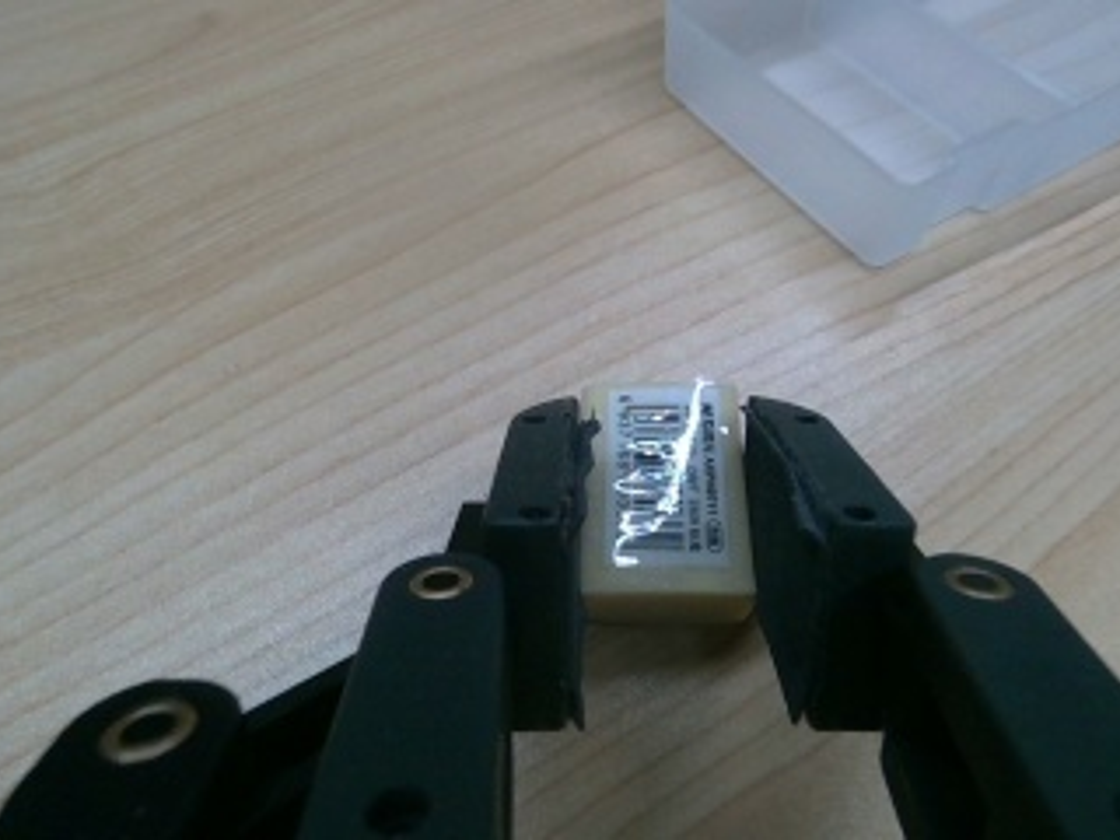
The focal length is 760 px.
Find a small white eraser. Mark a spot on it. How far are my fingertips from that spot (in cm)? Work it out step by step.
Where the fingertips would meet: pixel (653, 471), depth: about 11.4 cm
Small white eraser: pixel (666, 544), depth: about 8.6 cm
Forward = object depth - fingertip depth = 8.6 - 11.4 = -2.8 cm
Right of the fingertips: about -0.1 cm
Down from the fingertips: about 0.6 cm
Total distance = sqrt(forward^2 + right^2 + down^2) = sqrt((-2.8)^2 + (-0.1)^2 + 0.6^2) = 2.9 cm
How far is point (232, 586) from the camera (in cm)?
11.2
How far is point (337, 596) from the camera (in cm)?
11.1
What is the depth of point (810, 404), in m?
0.127
